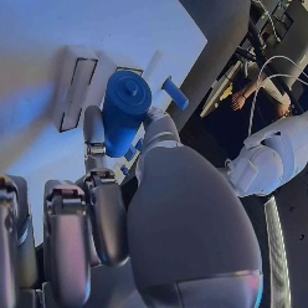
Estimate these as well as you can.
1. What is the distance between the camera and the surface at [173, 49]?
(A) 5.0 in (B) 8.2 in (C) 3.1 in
(B)
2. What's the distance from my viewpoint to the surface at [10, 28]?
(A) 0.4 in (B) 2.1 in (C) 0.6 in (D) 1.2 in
(B)
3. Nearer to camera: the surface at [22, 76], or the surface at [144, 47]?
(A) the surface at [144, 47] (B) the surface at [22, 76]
(B)
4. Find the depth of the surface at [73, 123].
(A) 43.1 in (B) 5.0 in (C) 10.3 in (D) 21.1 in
(B)
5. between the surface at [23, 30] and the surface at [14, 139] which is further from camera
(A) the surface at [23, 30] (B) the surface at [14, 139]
(B)
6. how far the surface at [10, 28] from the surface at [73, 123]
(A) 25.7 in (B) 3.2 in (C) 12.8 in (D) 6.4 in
(B)
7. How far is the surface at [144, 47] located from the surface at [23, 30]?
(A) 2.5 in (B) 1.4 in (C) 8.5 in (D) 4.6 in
(D)
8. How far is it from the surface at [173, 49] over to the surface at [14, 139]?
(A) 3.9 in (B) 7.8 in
(B)
